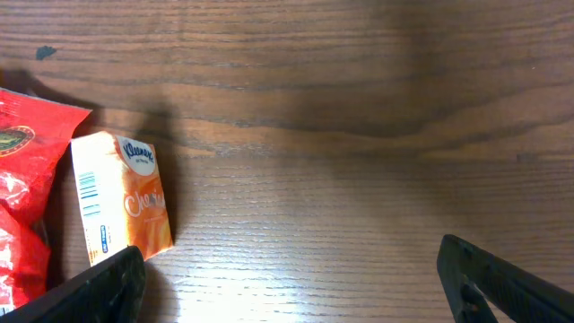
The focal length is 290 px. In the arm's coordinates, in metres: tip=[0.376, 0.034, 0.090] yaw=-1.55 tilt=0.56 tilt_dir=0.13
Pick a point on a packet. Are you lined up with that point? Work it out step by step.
Packet: pixel (118, 183)
Spot straight below the gripper: (295, 232)
Offset right in the picture ≈ -0.092 m
Offset up in the picture ≈ 0.029 m
Picture right, in the arm's axes = (cos(yaw), sin(yaw)) = (cos(-1.55), sin(-1.55)) = (0.021, -1.000)
Picture up, in the arm's axes = (-sin(yaw), cos(yaw)) = (1.000, 0.021)
Move = offset right * picture right + offset up * picture up = -0.092 * (0.021, -1.000) + 0.029 * (1.000, 0.021) = (0.027, 0.093) m
Target = tip + move = (0.376, 0.034) + (0.027, 0.093) = (0.403, 0.127) m
Distance to move = sqrt(0.027^2 + 0.093^2) = 0.097 m
Lined up (within 0.02 m)? 0.097 >= 0.02, so no
